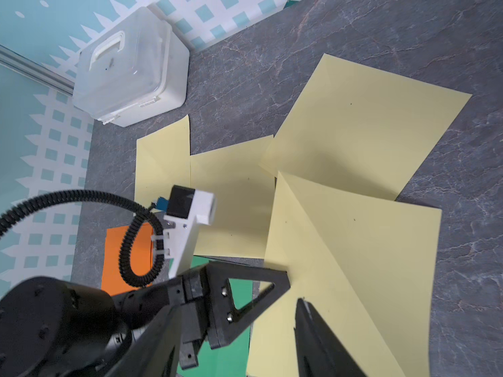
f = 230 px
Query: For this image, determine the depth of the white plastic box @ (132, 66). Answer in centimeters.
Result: 42.4 centimeters
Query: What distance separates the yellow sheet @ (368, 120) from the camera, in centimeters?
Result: 31.1 centimeters
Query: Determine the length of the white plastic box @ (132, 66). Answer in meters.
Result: 0.278 meters
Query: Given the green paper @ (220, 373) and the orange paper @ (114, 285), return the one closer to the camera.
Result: The green paper
